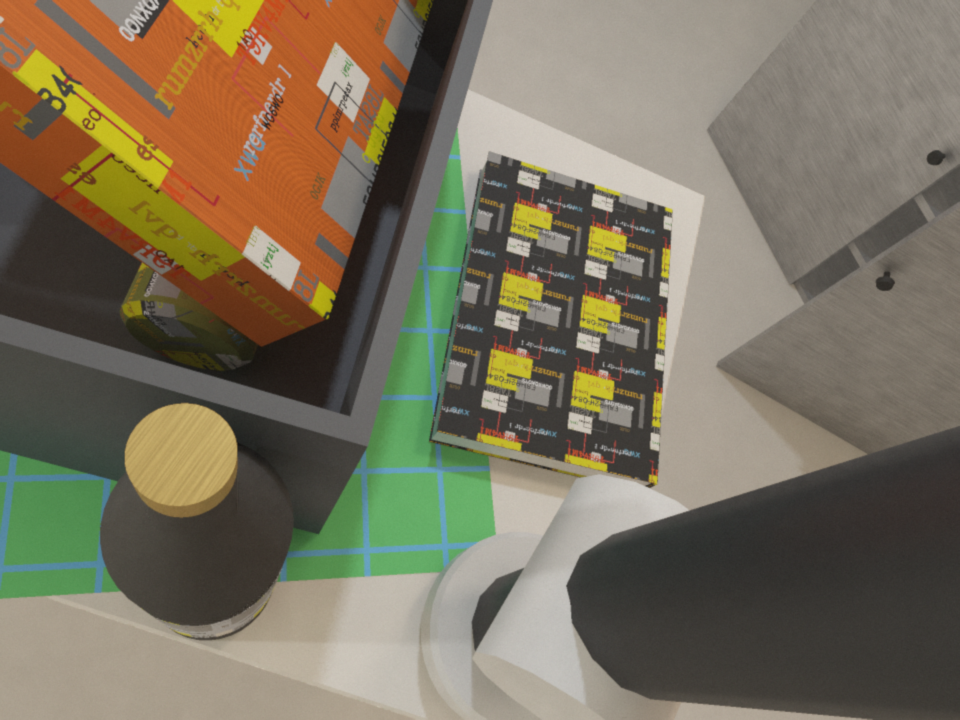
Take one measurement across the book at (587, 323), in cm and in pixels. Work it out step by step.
Actual size ≈ 17.3 cm
Opposite edges: (455, 299), (665, 338)
Size in the image = √((665 - 455)² + (338 - 299)²) = 214 px
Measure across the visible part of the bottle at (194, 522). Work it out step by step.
Actual size ≈ 7.3 cm
Opposite edges: (112, 491), (285, 556)
Size in the image = √((285 - 112)² + (556 - 491)²) = 185 px
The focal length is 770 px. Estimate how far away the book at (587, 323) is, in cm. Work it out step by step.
Depth = focal length × actual size / size in the image = 770 × 17.3 / 214 = 62.2 cm
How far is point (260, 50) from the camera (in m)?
0.406
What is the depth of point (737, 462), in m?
1.593
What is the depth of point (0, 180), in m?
0.540
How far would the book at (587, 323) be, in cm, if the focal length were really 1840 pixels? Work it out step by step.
Depth = focal length × actual size / size in the image = 1840 × 17.3 / 214 = 148.7 cm
